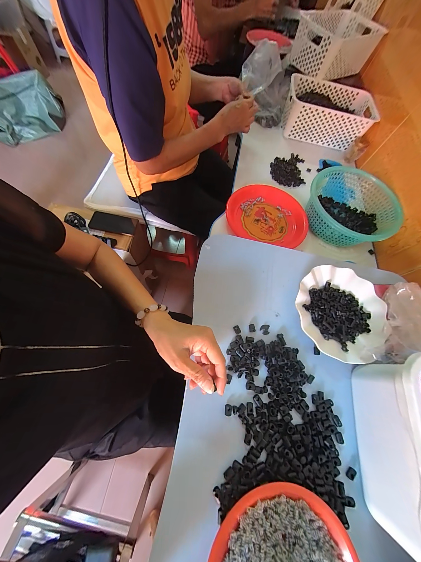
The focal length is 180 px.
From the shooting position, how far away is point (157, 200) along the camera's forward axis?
2.041 ft

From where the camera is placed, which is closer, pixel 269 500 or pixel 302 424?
pixel 269 500

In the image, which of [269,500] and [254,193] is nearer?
[269,500]

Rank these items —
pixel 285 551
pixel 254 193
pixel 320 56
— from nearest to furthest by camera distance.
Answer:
pixel 285 551 < pixel 254 193 < pixel 320 56

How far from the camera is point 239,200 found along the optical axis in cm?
53.0

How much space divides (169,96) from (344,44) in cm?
60.4

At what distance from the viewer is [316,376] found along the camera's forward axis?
1.078 feet

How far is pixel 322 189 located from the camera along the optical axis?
54.4 cm

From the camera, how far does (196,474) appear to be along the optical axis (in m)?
0.267

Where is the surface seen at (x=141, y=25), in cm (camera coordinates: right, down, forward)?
(-12.6, -46.5, 33.2)

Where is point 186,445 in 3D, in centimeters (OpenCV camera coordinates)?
(-3.6, 25.2, 28.0)

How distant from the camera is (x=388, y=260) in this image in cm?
47.4

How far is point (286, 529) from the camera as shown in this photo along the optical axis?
0.798ft

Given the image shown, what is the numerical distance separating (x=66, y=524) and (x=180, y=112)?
117.5 cm

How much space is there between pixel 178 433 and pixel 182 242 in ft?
3.441

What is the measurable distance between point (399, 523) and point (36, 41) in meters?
2.879

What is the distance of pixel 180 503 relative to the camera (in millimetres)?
252

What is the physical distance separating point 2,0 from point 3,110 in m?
0.661

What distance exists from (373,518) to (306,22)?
1.187 m

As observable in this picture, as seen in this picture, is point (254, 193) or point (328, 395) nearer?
point (328, 395)

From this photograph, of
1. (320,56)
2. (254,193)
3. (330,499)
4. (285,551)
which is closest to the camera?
(285,551)

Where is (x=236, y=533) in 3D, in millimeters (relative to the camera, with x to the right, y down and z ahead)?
(33, 327, 236)

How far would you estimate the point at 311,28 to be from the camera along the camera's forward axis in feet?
1.890
